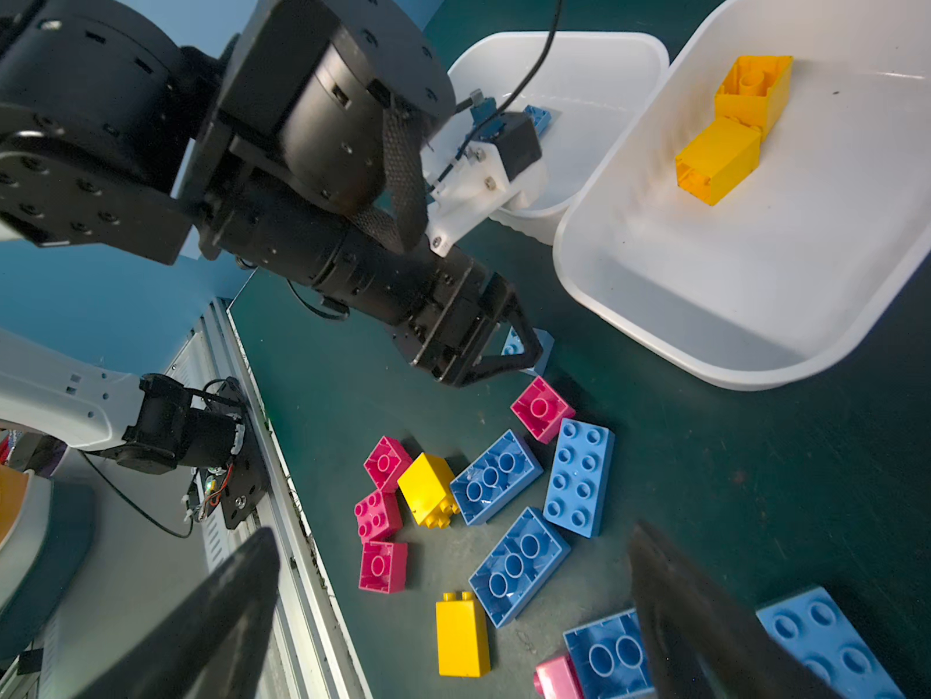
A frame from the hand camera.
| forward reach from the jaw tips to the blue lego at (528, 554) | 3.9 inches |
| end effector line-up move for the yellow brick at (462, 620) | right 0.6 inches, down 7.9 inches |
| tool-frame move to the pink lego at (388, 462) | left 1.8 inches, down 6.6 inches, forward 7.6 inches |
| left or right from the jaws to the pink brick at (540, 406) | right |
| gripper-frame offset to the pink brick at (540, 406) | right 2.9 inches, down 3.7 inches, forward 6.7 inches |
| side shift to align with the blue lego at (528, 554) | right 2.2 inches |
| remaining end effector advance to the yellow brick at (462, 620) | 3.6 inches |
